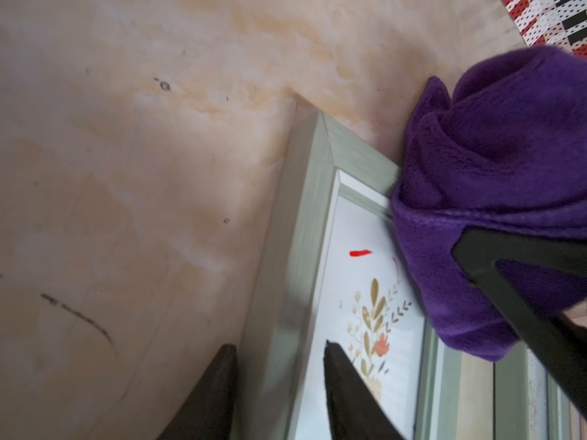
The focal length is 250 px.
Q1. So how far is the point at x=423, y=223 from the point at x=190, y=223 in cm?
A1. 10.0 centimeters

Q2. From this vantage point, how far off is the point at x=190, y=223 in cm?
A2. 9.1 centimeters

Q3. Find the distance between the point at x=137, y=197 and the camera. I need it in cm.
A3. 8.2 centimeters

